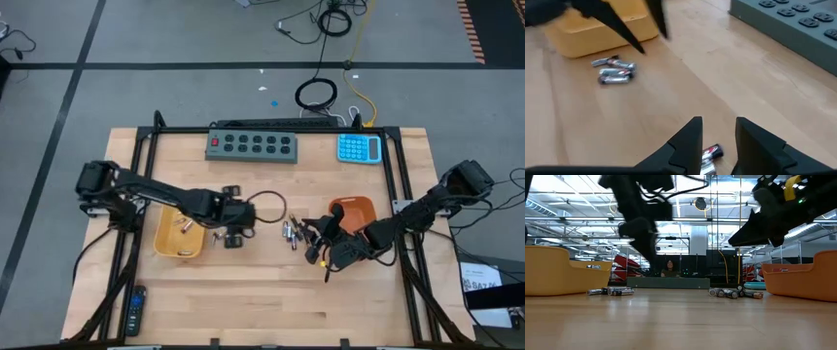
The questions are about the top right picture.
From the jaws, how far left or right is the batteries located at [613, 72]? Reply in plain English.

The off-center distance of the batteries located at [613, 72] from the gripper centerline is 13.7 cm to the left.

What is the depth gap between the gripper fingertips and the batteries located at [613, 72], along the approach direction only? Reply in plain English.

Only counting the approach direction, the batteries located at [613, 72] is forward of the fingertip plane by 19.7 cm.

